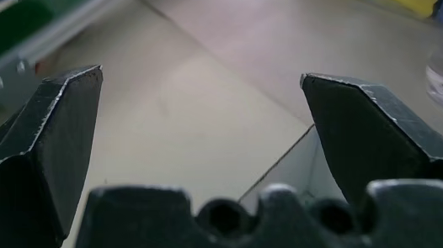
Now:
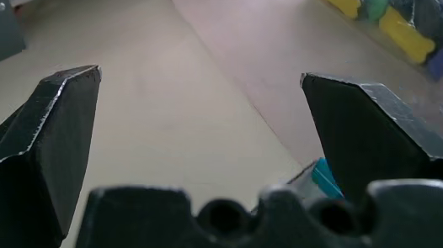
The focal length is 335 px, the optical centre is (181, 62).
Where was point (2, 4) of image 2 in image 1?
[21, 64]
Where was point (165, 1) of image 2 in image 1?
[168, 24]
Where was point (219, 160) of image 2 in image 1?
[254, 158]
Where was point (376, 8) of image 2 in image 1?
out of view
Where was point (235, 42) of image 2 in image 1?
[242, 44]
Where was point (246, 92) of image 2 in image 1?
[264, 87]
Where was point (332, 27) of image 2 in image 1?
[332, 5]
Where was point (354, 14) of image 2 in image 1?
out of view
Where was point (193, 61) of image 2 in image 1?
[207, 72]
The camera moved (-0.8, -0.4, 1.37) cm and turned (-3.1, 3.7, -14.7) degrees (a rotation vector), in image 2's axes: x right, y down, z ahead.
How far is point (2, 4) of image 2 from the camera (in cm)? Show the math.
In image 1: (21, 64)
Lens distortion: small
With the camera's turn undone = (21, 64) rotated by (3.1, -3.7, 14.7) degrees = (0, 1)
Disparity in y = 1 − 4 = -3 px, too small to triangulate
Depth ≈ 28.1 cm
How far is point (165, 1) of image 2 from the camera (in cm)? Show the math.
In image 1: (168, 24)
Lens distortion: small
With the camera's turn undone = (168, 24) rotated by (3.1, -3.7, 14.7) degrees = (159, 1)
Disparity in x = 159 − 165 = -6 px, too small to triangulate
Depth ≈ 39.8 cm
